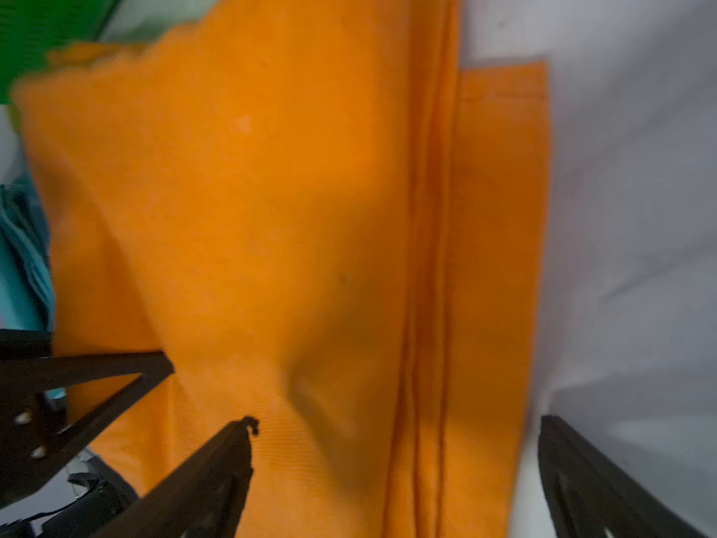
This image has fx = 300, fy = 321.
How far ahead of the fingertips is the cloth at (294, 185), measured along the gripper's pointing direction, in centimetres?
3.0
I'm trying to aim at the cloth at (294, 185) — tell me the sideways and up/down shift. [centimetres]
3.1 left; 6.7 up
